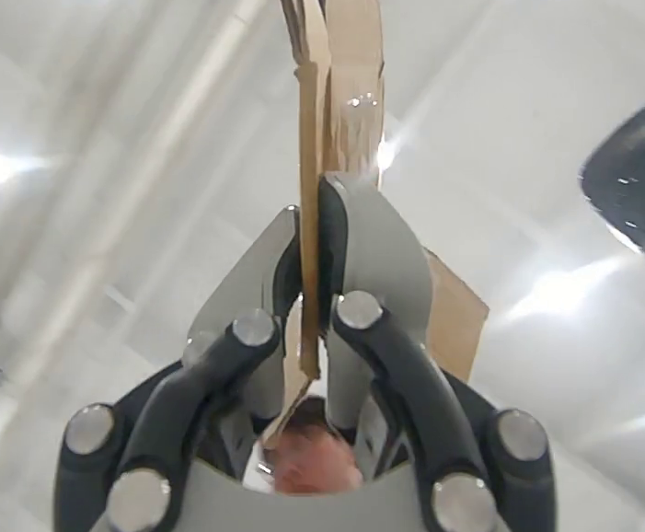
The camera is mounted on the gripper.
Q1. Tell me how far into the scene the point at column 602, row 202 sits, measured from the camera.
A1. 0.50 meters

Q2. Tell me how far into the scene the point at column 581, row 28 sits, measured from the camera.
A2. 3.57 meters

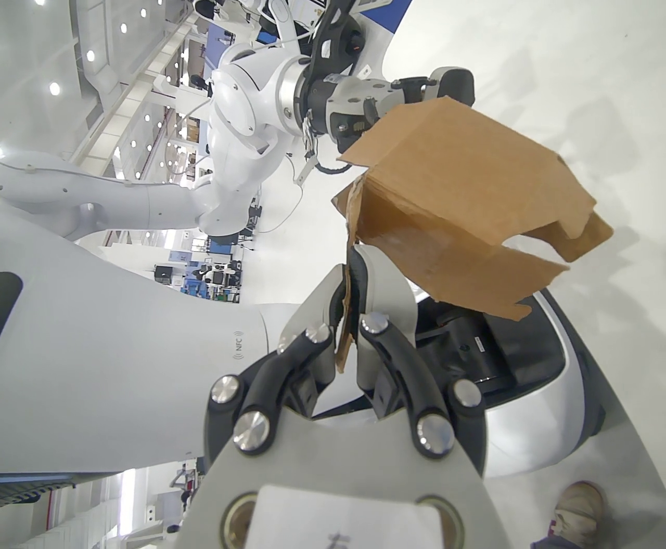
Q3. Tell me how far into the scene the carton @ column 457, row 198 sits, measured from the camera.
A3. 0.12 meters

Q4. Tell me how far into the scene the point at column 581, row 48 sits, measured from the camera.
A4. 0.23 meters

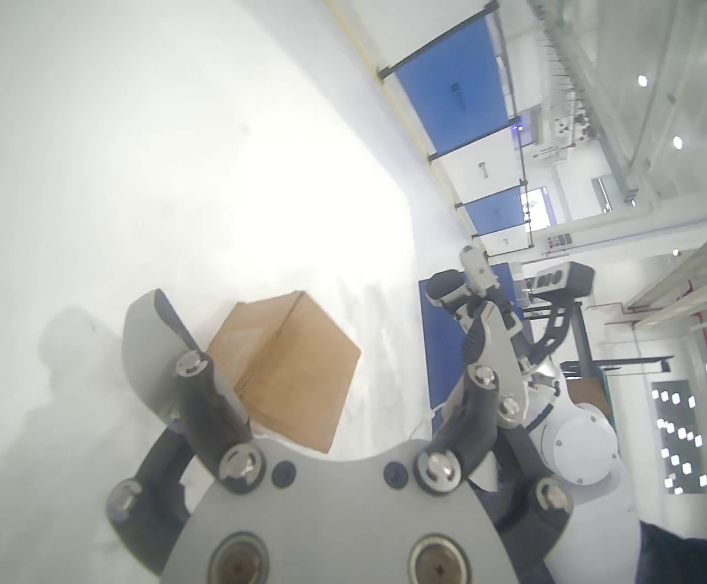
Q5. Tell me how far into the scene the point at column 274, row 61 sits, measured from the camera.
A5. 0.34 meters

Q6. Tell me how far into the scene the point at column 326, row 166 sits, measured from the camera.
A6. 0.39 meters

